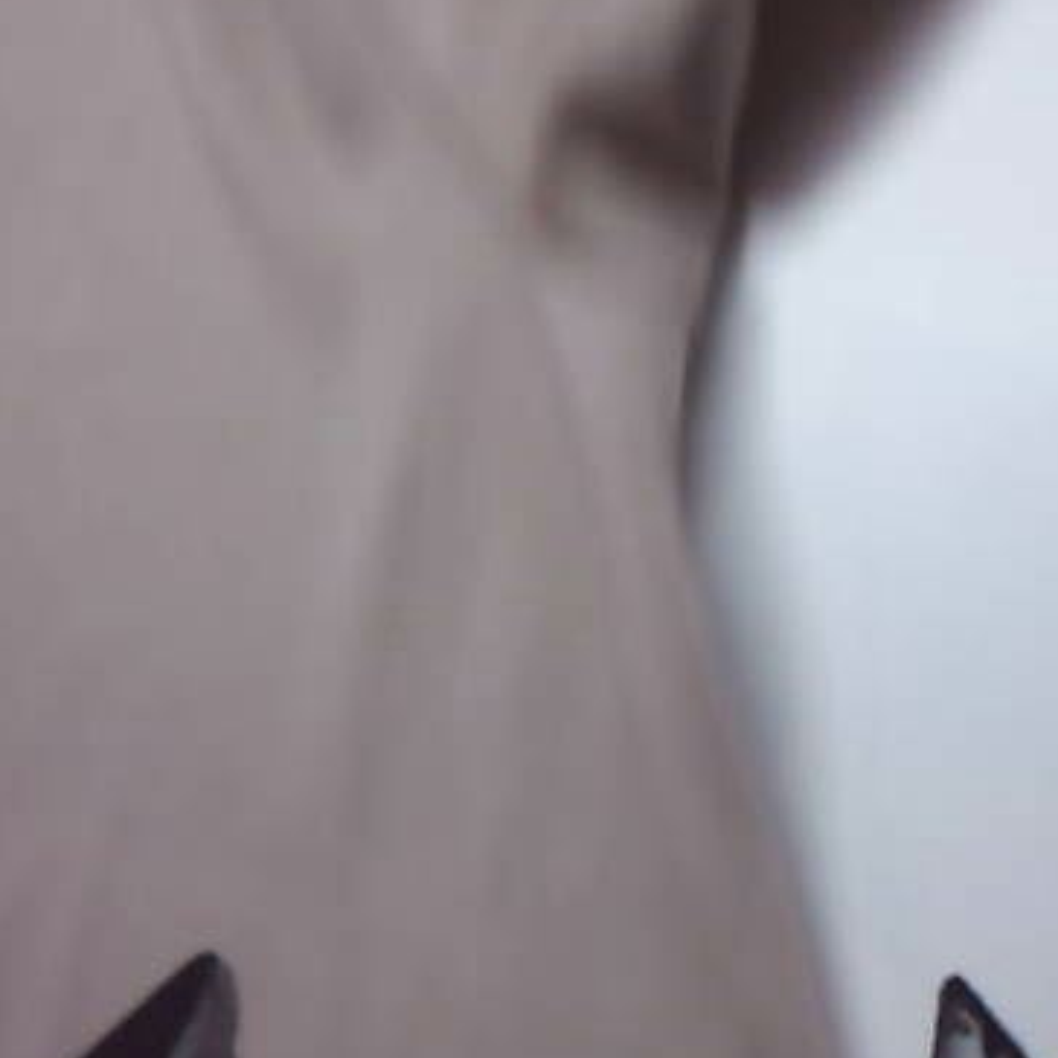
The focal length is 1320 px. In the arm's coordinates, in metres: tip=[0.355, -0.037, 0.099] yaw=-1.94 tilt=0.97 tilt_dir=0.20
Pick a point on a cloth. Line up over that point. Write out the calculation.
Cloth: at (251, 152)
Spot straight below the gripper: (1007, 931)
Error right in the picture ≈ -0.140 m
Error up in the picture ≈ 0.129 m
Picture right, in the arm's axes = (cos(yaw), sin(yaw)) = (cos(-1.94), sin(-1.94)) = (-0.361, -0.933)
Picture up, in the arm's axes = (-sin(yaw), cos(yaw)) = (0.933, -0.361)
Move = error right × picture right + error up × picture up = -0.140 × (-0.361, -0.933) + 0.129 × (0.933, -0.361) = (0.171, 0.084) m
New position = tip + move = (0.355, -0.037) + (0.171, 0.084) = (0.526, 0.047) m
Distance to move = √(0.171² + 0.084²) = 0.191 m
Lined up already (within 0.02 m)? 0.191 ≥ 0.02, so no
